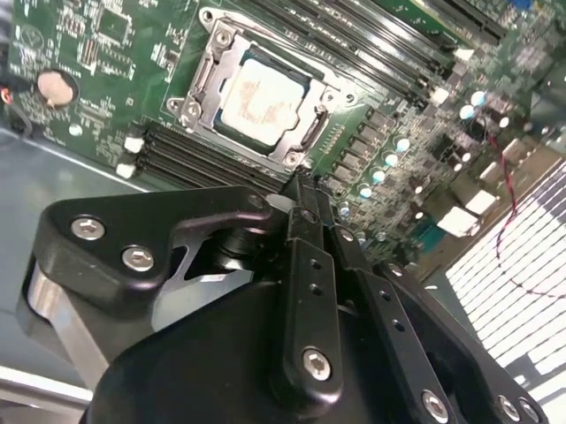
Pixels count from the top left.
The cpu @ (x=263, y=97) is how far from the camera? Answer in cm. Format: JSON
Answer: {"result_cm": 20.8}
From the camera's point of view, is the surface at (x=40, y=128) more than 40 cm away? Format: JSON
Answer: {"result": false}
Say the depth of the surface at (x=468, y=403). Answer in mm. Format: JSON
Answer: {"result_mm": 81}
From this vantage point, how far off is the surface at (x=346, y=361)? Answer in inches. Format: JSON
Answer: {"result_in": 2.9}
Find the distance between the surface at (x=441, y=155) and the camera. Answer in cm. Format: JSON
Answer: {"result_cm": 22.6}
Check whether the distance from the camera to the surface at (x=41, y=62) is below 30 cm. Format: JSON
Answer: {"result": true}
